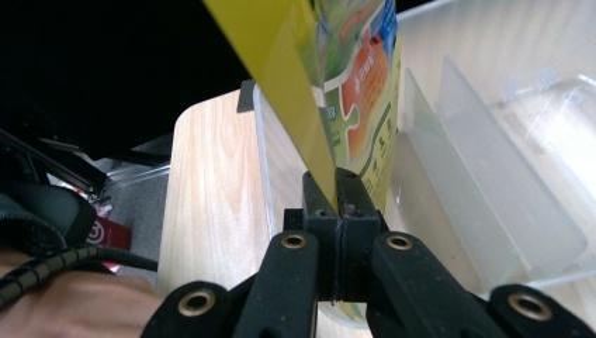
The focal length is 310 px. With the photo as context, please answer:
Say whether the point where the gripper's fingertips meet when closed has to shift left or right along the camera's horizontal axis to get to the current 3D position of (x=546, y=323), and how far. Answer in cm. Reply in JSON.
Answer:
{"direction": "right", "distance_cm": 3.2}

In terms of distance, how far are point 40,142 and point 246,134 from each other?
1100mm

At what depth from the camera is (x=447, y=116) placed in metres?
0.233

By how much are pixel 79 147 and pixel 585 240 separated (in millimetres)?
1285

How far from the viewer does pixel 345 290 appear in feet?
0.255

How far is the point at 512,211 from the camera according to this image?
190 millimetres

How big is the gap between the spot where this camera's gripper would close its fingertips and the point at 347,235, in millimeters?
40

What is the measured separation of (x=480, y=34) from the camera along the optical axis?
18.4 cm

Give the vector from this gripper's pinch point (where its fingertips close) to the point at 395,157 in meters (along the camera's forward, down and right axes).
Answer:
(0.119, -0.015, 0.065)

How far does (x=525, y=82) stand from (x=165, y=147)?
1212 millimetres

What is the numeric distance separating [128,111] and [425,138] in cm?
98.4

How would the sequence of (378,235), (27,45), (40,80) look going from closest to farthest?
(378,235) → (27,45) → (40,80)

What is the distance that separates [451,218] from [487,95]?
0.100 m

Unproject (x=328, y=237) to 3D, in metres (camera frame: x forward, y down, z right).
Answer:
(0.075, 0.017, 0.008)

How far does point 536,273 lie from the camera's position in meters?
0.168

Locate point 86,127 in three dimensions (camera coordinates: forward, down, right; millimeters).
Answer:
(992, -135, -690)

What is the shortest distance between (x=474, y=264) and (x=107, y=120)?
3.593ft

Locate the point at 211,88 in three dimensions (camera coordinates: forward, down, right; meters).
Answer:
(0.946, -0.250, -0.267)

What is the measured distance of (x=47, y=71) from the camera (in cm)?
82.0

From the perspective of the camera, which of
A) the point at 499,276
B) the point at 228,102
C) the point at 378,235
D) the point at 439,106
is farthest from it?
the point at 228,102

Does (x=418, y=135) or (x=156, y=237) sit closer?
(x=418, y=135)

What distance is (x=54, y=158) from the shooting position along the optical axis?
3.474ft

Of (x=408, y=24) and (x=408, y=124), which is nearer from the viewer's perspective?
(x=408, y=24)

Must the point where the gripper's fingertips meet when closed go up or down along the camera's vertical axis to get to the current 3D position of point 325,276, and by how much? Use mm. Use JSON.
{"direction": "down", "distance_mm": 20}

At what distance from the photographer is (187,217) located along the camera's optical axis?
257 mm

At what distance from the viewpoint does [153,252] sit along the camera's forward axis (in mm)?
1025

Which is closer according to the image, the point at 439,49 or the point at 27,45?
the point at 439,49
